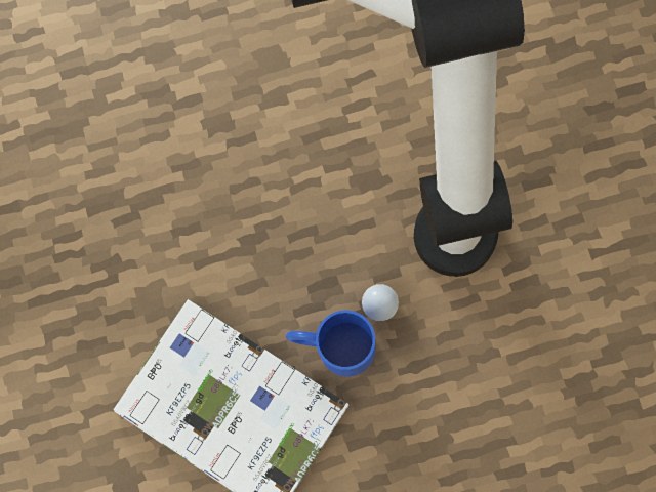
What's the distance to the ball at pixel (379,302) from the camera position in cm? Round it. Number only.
127
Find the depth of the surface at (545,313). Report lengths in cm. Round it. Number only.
130
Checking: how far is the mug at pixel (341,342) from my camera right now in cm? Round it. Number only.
130
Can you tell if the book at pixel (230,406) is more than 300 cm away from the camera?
no
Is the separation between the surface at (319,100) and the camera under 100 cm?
no
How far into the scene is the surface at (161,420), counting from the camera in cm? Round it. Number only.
128
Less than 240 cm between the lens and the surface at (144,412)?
yes
